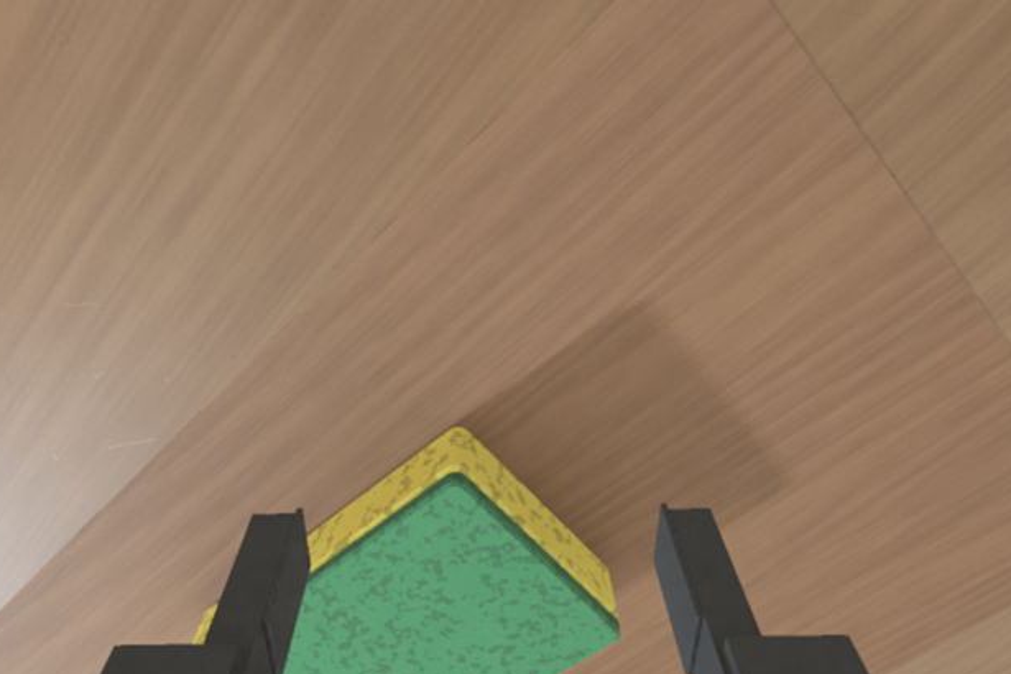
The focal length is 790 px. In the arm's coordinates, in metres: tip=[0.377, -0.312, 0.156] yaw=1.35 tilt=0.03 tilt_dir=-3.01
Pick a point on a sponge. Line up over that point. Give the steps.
Sponge: at (431, 613)
Where the gripper would land: (483, 362)
Gap right in the picture ≈ -0.015 m
Gap up in the picture ≈ -0.063 m
Picture right, in the arm's axes = (cos(yaw), sin(yaw)) = (cos(1.35), sin(1.35)) = (0.219, 0.976)
Picture up, in the arm's axes = (-sin(yaw), cos(yaw)) = (-0.976, 0.219)
Move = gap right × picture right + gap up × picture up = -0.015 × (0.219, 0.976) + (-0.063) × (-0.976, 0.219) = (0.058, -0.028) m
Target = tip + move = (0.377, -0.312) + (0.058, -0.028) = (0.435, -0.340) m
Length of the move = √(0.058² + (-0.028)²) = 0.064 m
Lined up before the move (within 0.02 m)? 0.064 ≥ 0.02, so no
